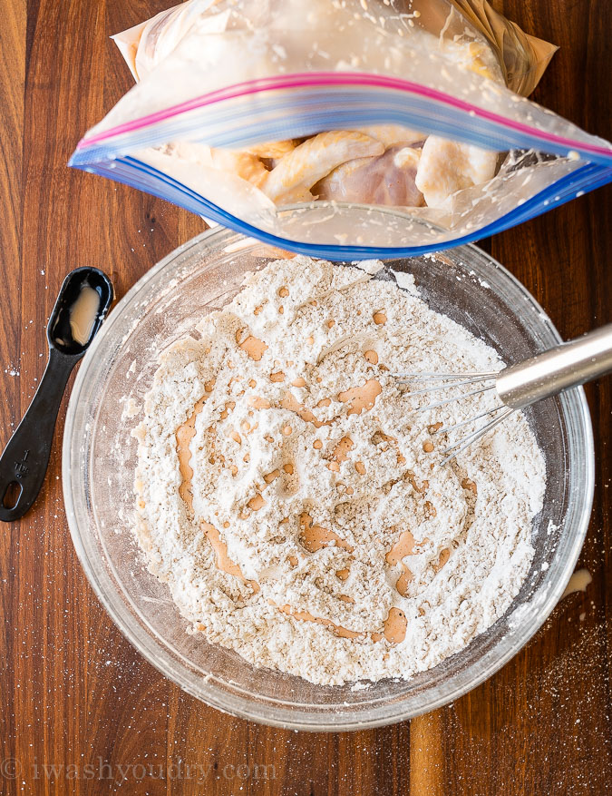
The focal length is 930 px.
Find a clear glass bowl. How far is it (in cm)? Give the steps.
Position in the image: (117, 450)
Edges: (63, 461), (588, 512)
Size in pixels = sqrt((588 - 63)**2 + (512 - 461)**2) = 527 px
Physical size ~ 25.8 cm
Depth = focal length * physical size / size in pixels = 930 * 25.8 / 527 = 45.5 cm
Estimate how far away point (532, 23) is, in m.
0.463
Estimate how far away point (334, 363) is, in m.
0.448
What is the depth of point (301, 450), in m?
0.444
